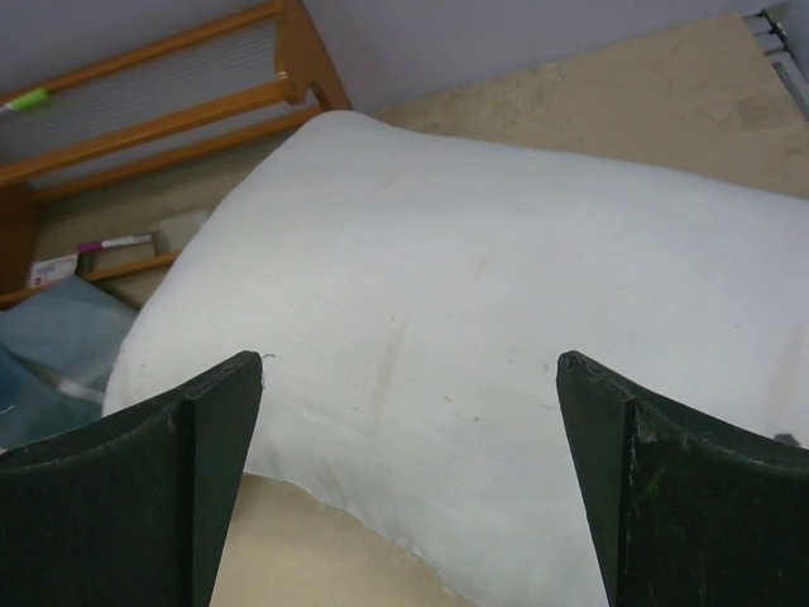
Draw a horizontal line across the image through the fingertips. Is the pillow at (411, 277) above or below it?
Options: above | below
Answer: above
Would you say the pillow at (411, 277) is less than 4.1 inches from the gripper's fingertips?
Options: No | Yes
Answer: No
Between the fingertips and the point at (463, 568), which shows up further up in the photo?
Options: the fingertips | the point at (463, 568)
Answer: the fingertips
